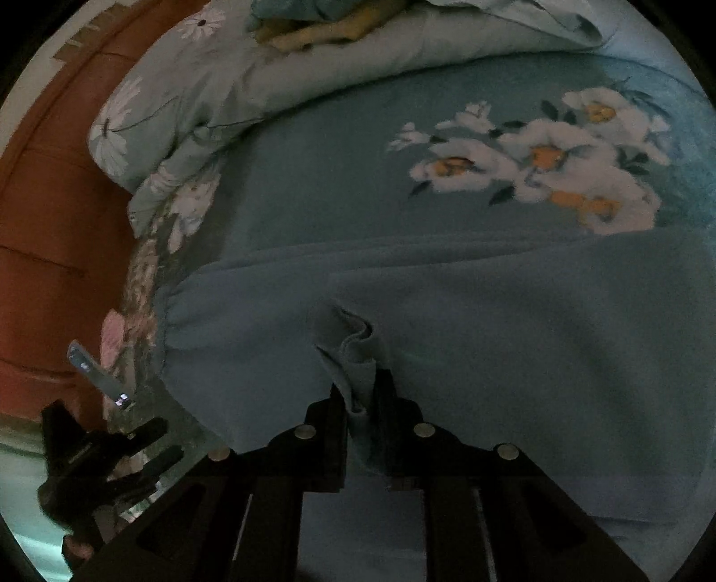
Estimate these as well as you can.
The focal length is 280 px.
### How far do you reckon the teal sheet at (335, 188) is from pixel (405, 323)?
~4.8 inches

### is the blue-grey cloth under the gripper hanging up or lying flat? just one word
lying

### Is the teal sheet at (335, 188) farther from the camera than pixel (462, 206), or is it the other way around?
The teal sheet at (335, 188)

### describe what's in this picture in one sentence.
a black gripper is pinching a piece of blue-grey fabric laid out on a teal bed cover with white flowers, with bunched-up bedding at the top and another black gripper at the left.

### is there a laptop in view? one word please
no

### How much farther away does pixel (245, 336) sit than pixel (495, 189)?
~2.2 inches

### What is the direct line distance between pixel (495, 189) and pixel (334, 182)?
~4.7 inches

